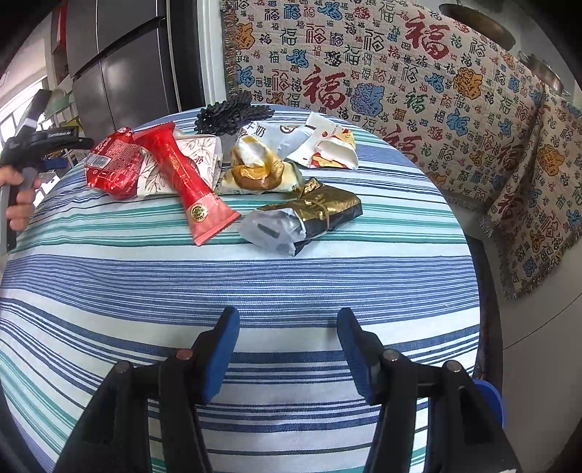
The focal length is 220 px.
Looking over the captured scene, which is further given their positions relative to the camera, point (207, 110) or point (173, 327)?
point (207, 110)

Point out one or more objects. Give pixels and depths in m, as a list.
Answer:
- gold packet (320,207): 0.151 m
- black basket (233,116): 0.201 m
- red tube wrapper (186,178): 0.154 m

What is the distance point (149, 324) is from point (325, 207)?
0.474 ft

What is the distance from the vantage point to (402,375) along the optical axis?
0.062 m

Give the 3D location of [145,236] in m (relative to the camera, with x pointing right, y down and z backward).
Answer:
(-0.123, -0.013, -0.167)

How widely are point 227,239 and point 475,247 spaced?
991 millimetres

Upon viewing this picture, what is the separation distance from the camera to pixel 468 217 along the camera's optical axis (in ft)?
2.033

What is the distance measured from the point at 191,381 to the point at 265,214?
0.343 ft

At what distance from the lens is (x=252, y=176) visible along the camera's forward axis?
0.576 feet

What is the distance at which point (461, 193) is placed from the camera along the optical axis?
0.559m

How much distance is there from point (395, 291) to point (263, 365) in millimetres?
101

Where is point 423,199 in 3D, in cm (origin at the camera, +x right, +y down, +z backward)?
(15.7, -6.0, -21.6)

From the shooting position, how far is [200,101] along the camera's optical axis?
52.8 centimetres

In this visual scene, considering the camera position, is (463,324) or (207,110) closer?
(463,324)

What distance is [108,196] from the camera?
201 mm

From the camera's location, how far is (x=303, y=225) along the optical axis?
0.138 meters

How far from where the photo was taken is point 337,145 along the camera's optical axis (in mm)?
232

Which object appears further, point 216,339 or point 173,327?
point 173,327
